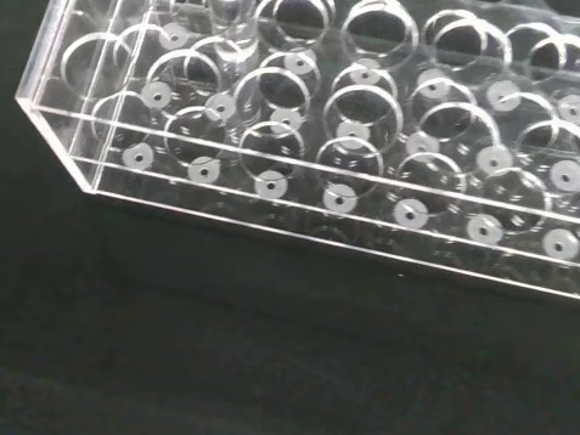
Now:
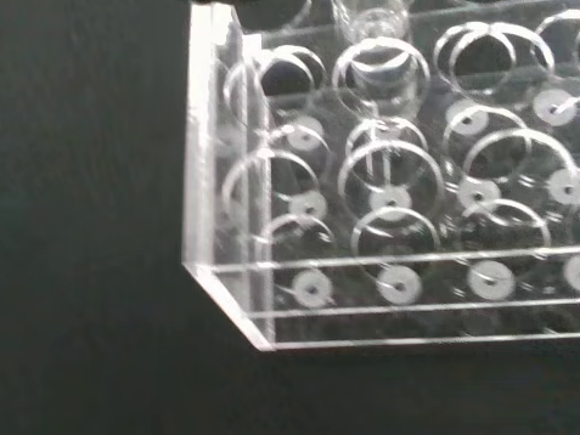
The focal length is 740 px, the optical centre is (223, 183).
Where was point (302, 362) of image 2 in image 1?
[113, 210]
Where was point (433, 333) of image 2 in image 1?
[217, 213]
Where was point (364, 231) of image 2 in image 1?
[189, 122]
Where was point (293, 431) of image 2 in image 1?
[89, 259]
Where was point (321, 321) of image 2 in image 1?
[137, 183]
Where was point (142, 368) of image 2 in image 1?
out of view
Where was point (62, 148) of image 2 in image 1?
out of view
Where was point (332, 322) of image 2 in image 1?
[145, 186]
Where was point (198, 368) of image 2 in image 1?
[31, 195]
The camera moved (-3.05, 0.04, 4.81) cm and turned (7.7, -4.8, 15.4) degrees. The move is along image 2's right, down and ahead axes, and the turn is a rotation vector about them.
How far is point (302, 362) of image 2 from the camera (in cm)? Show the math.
Match in image 1: (113, 210)
Lens distortion: small
Without the rotation = (113, 210) rotated by (-7.7, 4.8, -15.4) degrees = (198, 329)
Parallax in x = 198 - 302 = -104 px
Pixels from centre = 198 - 223 = -25 px
Depth = (focal length · move right - pixels from centre · move ahead) / parallax = (740 · (-3.05) - (-25) · 4.81) / (-104) = (-2257 - (-120.25)) / (-104) = -2136.75 / (-104) = 20.5 cm
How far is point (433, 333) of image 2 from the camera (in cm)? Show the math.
Match in image 1: (217, 213)
Lens distortion: small
Without the rotation = (217, 213) rotated by (-7.7, 4.8, -15.4) degrees = (301, 305)
Parallax in x = 301 - 433 = -132 px
Pixels from centre = 301 - 223 = 78 px
Depth = (focal length · move right - pixels from centre · move ahead) / parallax = (740 · (-3.05) - 78 · 4.81) / (-132) = (-2257 - 375.18) / (-132) = -2632.18 / (-132) = 19.9 cm
